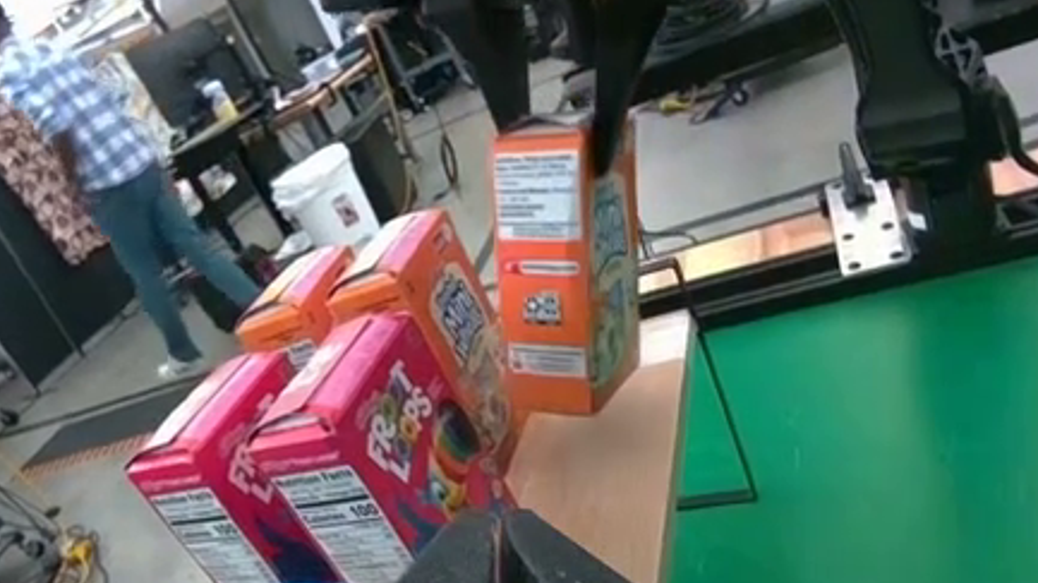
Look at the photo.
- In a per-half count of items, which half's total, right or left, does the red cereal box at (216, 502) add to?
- left
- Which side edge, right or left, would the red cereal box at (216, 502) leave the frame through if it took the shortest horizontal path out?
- left
